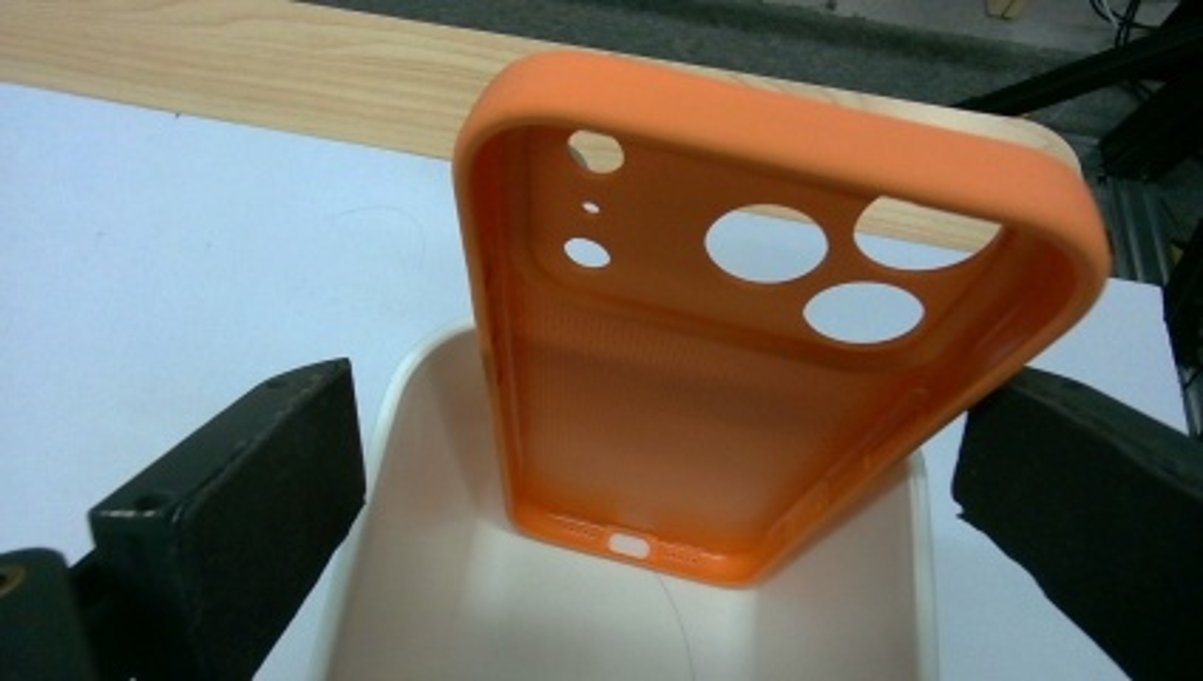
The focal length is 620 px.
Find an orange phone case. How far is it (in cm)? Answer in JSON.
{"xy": [699, 424], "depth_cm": 12.5}
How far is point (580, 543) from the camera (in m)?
0.182
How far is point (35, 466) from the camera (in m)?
0.196
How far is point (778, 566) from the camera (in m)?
0.170
